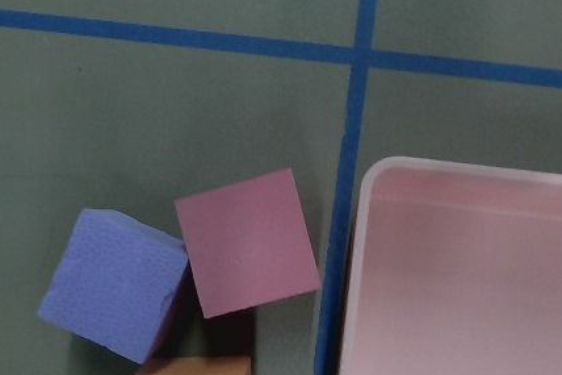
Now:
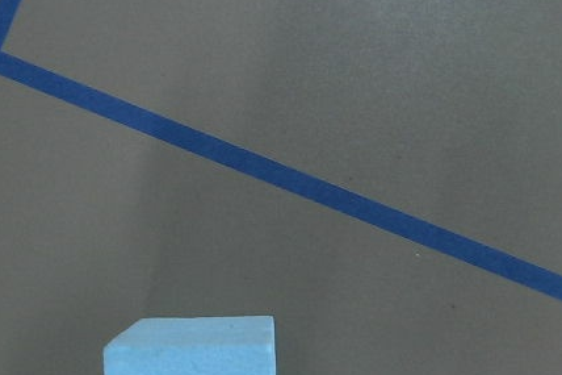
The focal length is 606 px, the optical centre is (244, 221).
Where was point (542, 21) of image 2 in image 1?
out of view
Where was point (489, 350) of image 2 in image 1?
[150, 126]
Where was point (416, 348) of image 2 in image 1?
[102, 134]
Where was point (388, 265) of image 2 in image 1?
[74, 83]
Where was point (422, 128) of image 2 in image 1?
out of view
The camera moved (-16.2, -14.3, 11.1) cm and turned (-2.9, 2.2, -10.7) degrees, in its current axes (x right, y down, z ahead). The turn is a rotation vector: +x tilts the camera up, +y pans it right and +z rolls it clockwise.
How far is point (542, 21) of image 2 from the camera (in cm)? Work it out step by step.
In image 1: out of view, so can't triangulate
Estimated depth ≈ 25.5 cm
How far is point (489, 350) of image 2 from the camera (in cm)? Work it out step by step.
In image 1: (150, 126)
Lens distortion: small
Without the rotation = (150, 126) rotated by (2.9, -2.2, 10.7) degrees = (148, 75)
Shift in x = 148 - 489 = -341 px
Pixels from centre = 148 - 244 = -96 px
Depth = (focal length × move right - pixels from centre × move ahead) / shift = (606 × (-16.2) - (-96) × 11.1) / (-341) = (-9817.2 - (-1065.6)) / (-341) = -8751.6 / (-341) = 25.7 cm
